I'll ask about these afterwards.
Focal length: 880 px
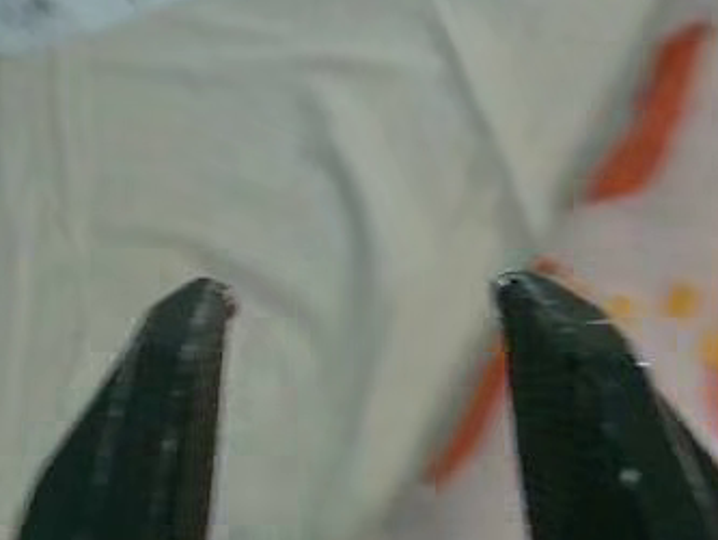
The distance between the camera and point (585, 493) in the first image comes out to 3.3 in.
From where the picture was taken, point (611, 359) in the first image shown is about 3.5 in away.
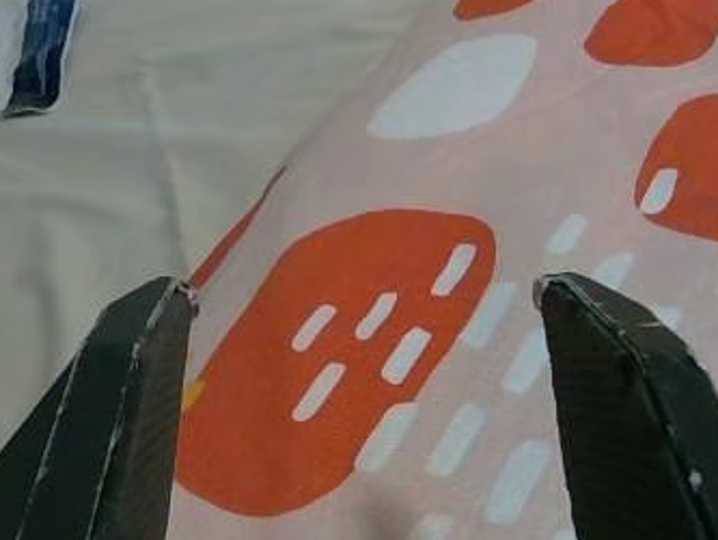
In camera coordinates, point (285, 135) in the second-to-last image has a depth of 20.2 in.
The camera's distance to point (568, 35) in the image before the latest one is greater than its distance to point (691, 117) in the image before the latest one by 8.8 in.
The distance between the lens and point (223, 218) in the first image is 19.8 in.
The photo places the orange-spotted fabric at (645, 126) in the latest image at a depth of 7.9 in.
